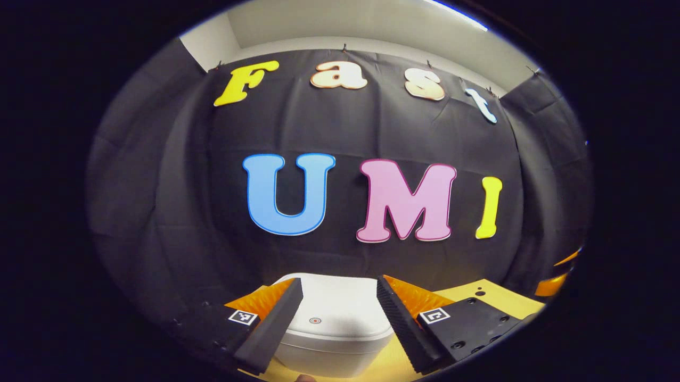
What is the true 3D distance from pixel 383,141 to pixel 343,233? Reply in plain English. The 3D distance between pixel 383,141 and pixel 343,233 comes to 0.372m.
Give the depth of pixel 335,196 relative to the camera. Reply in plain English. The estimated depth of pixel 335,196 from the camera is 0.543m.
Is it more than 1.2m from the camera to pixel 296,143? No.
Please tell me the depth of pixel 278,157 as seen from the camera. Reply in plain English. The camera depth at pixel 278,157 is 0.533m.
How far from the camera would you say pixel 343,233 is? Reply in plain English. As far as I can tell, pixel 343,233 is 0.550m from the camera.
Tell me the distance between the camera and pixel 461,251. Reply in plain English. As far as I can tell, pixel 461,251 is 0.532m from the camera.
